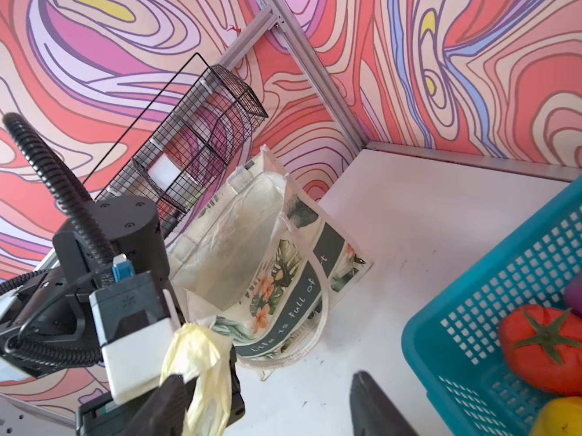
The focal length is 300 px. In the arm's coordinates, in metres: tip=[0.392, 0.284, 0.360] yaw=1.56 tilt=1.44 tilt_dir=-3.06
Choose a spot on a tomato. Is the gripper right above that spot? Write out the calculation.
Tomato: at (552, 350)
Where the gripper would land: below the image
Offset right in the image ≈ 0.115 m
Offset up in the image ≈ 0.100 m
Image right, in the arm's axes = (cos(yaw), sin(yaw)) = (cos(1.56), sin(1.56)) = (0.011, 1.000)
Image up, in the arm's axes = (-sin(yaw), cos(yaw)) = (-1.000, 0.011)
Move = offset right · image right + offset up · image up = 0.115 · (0.011, 1.000) + 0.100 · (-1.000, 0.011) = (-0.099, 0.116) m
Target = tip + move = (0.392, 0.284) + (-0.099, 0.116) = (0.293, 0.400) m
Length of the move = √((-0.099)² + 0.116²) = 0.153 m
Lined up (within 0.02 m)? 0.153 ≥ 0.02, so no
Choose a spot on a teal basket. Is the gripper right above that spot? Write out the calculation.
Teal basket: at (524, 268)
Where the gripper would land: below the image
Offset right in the image ≈ 0.141 m
Offset up in the image ≈ 0.172 m
Image right, in the arm's axes = (cos(yaw), sin(yaw)) = (cos(1.56), sin(1.56)) = (0.011, 1.000)
Image up, in the arm's axes = (-sin(yaw), cos(yaw)) = (-1.000, 0.011)
Move = offset right · image right + offset up · image up = 0.141 · (0.011, 1.000) + 0.172 · (-1.000, 0.011) = (-0.170, 0.143) m
Target = tip + move = (0.392, 0.284) + (-0.170, 0.143) = (0.222, 0.427) m
Length of the move = √((-0.170)² + 0.143²) = 0.222 m
Lined up (within 0.02 m)? 0.222 ≥ 0.02, so no
